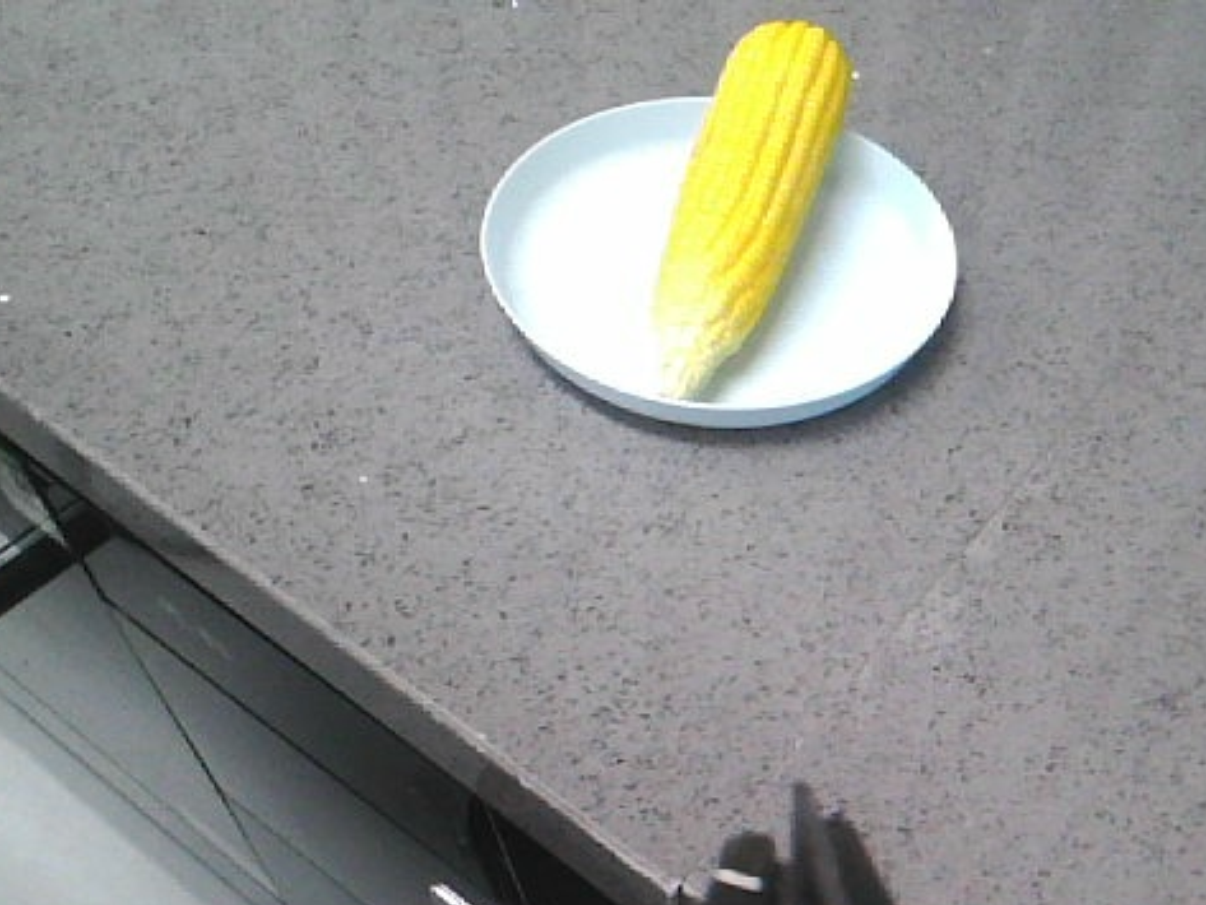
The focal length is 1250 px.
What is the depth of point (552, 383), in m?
0.463
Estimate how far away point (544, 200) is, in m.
0.509
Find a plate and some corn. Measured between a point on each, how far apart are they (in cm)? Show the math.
Plate: at (574, 223), depth: about 50.8 cm
Corn: at (773, 121), depth: about 47.5 cm
Offset in the image plane: about 8.5 cm
Depth offset = 50.8 - 47.5 = 3.3 cm
Total distance = sqrt(offset in the image plane^2 + depth offset^2) = sqrt(8.5^2 + 3.3^2) = 9.1 cm
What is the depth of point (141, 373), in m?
0.449
